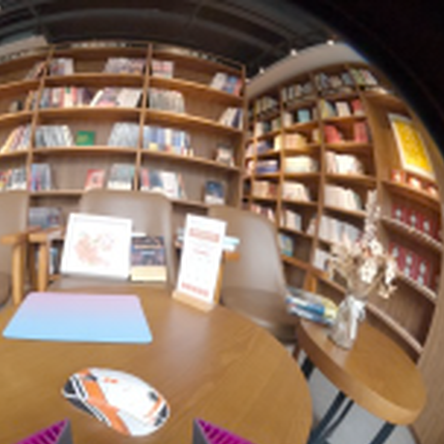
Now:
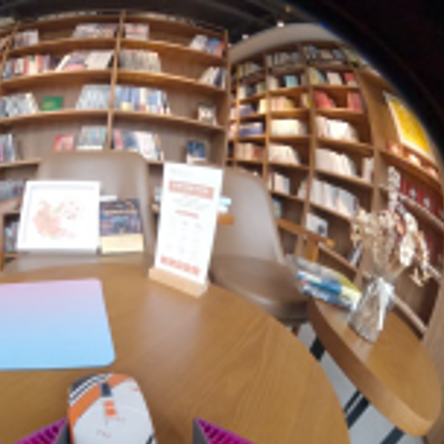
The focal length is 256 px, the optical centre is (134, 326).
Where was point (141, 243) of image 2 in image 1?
[164, 274]
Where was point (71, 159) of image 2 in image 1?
[107, 197]
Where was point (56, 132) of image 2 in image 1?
[89, 166]
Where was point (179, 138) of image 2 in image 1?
[200, 178]
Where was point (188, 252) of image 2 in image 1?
[201, 280]
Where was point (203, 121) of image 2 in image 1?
[220, 162]
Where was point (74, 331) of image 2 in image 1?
[124, 324]
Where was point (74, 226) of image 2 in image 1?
[109, 256]
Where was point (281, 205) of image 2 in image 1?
[293, 242]
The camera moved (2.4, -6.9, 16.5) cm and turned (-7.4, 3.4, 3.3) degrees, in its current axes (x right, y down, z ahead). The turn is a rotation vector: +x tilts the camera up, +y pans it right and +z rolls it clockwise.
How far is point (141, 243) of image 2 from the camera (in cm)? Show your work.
Match in image 1: (164, 274)
Lens distortion: small
With the camera's turn undone = (164, 274) rotated by (7.4, -3.4, -3.3) degrees = (145, 238)
Shift in y = 238 - 243 = -5 px, too small to triangulate
Estimated depth ≈ 86.0 cm
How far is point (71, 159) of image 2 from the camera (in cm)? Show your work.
Match in image 1: (107, 197)
Lens distortion: too large to triangulate
Estimated depth ≈ 84.4 cm
